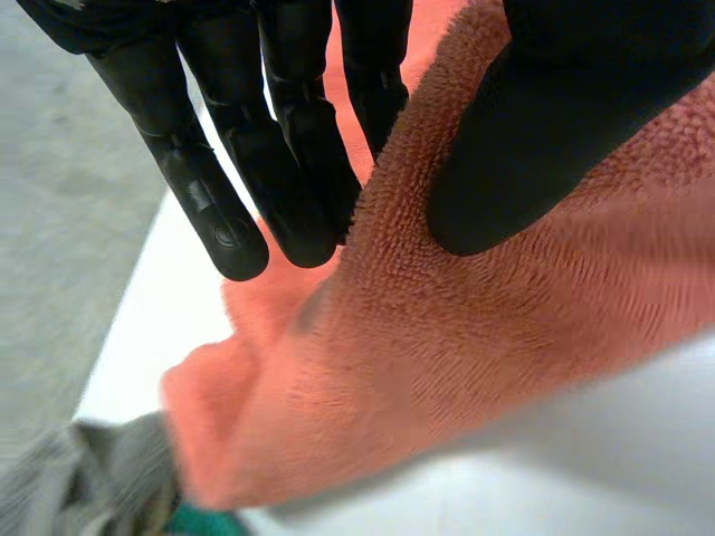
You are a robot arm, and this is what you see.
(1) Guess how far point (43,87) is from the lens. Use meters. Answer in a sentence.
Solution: The z-distance from the camera to point (43,87) is 0.547 m.
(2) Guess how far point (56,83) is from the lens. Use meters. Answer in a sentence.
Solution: The z-distance from the camera to point (56,83) is 0.557 m.
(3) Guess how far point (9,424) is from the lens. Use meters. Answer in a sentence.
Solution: The z-distance from the camera to point (9,424) is 0.504 m.
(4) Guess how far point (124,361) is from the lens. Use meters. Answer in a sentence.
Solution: The z-distance from the camera to point (124,361) is 0.489 m.
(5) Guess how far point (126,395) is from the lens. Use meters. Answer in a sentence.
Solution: The z-distance from the camera to point (126,395) is 0.442 m.
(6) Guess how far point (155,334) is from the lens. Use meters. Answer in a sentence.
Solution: The z-distance from the camera to point (155,334) is 0.450 m.
